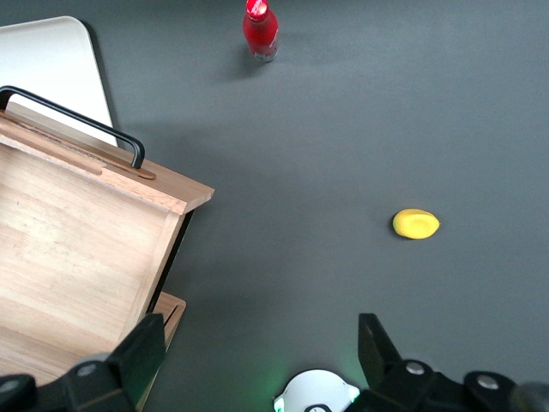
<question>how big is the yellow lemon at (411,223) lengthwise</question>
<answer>~3.4 in</answer>
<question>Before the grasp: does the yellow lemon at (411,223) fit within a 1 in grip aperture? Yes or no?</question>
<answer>no</answer>
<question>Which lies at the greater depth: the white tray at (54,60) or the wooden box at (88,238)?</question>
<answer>the white tray</answer>
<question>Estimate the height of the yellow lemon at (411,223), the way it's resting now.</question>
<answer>~1.4 in</answer>
